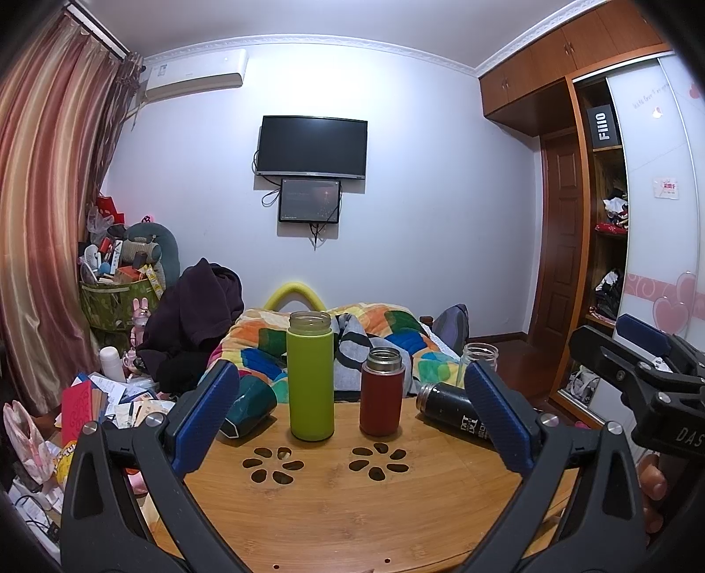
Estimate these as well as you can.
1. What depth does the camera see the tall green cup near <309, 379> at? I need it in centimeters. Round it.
33 cm
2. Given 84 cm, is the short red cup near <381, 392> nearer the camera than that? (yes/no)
Yes
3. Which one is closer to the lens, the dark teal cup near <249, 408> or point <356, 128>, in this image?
The dark teal cup near <249, 408>
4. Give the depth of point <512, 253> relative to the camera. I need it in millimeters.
2152 mm
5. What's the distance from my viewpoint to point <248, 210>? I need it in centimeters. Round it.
172 cm
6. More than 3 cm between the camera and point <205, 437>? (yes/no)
Yes
